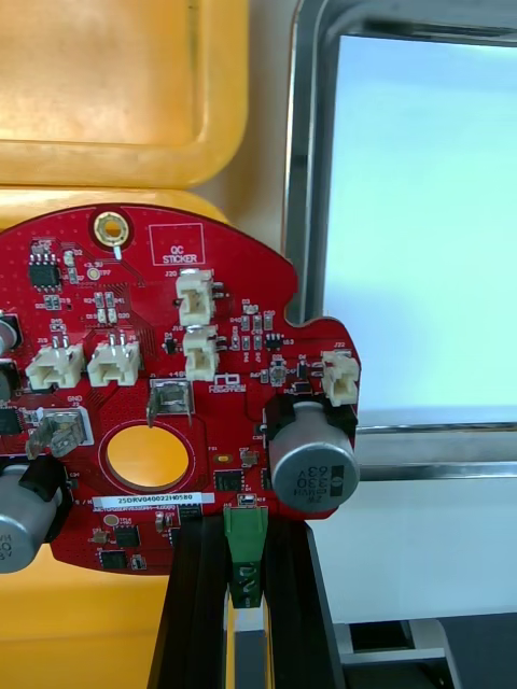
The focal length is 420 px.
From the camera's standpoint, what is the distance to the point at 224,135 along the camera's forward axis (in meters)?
0.153

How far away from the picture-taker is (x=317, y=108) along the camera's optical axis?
7.94 inches

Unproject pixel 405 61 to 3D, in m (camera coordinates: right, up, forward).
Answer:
(0.079, 0.137, 0.211)

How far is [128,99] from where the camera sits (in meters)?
0.206

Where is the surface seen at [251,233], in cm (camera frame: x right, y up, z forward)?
(0.2, 5.4, 22.8)

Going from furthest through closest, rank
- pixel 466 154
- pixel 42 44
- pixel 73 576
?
pixel 73 576 > pixel 466 154 > pixel 42 44

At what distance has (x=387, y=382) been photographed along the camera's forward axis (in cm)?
25.6

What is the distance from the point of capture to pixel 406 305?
244mm

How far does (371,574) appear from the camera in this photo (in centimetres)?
29.5

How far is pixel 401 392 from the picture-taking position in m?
0.259

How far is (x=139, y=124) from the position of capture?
0.209 metres

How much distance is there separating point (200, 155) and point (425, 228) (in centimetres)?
14.0

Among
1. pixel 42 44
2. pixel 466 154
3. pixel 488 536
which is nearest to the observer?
pixel 42 44

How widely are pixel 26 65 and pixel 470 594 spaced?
1.411 feet

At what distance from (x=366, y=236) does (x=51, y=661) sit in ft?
1.095

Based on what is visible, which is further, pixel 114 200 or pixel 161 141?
pixel 161 141

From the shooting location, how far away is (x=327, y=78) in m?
0.207

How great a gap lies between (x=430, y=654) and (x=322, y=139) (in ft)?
1.203

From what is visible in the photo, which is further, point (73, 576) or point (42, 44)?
point (73, 576)

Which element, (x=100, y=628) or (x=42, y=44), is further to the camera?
(x=100, y=628)

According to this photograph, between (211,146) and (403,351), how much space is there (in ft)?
0.538

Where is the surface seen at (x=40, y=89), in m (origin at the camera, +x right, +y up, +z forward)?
(-0.100, 0.117, 0.201)

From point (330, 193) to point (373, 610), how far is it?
11.41 inches
